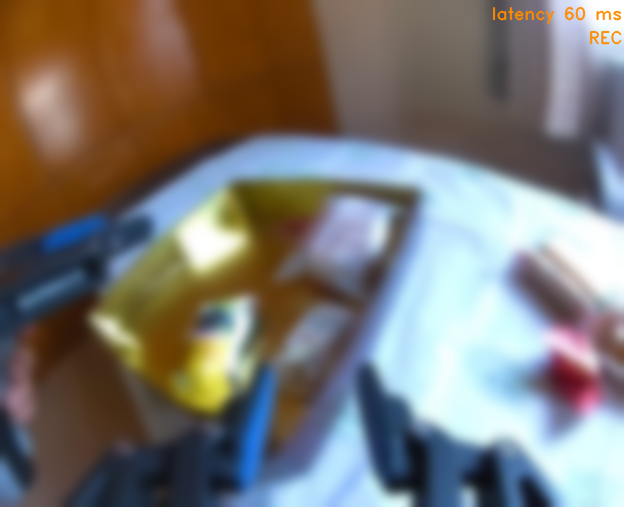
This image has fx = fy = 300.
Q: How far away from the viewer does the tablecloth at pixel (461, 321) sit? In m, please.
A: 0.220
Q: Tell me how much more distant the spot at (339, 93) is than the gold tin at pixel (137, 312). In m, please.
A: 1.314
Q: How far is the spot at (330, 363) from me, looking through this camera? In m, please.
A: 0.188
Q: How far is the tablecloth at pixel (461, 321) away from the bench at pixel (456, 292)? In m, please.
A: 0.033
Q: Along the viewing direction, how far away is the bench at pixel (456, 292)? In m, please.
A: 0.244
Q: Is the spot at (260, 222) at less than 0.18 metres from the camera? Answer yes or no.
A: No.
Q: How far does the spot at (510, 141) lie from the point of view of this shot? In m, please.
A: 1.037
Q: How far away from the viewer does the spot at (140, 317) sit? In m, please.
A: 0.304
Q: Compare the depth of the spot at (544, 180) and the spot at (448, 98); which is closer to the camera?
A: spot at (544, 180)
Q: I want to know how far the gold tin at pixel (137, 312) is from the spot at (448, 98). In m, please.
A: 1.450
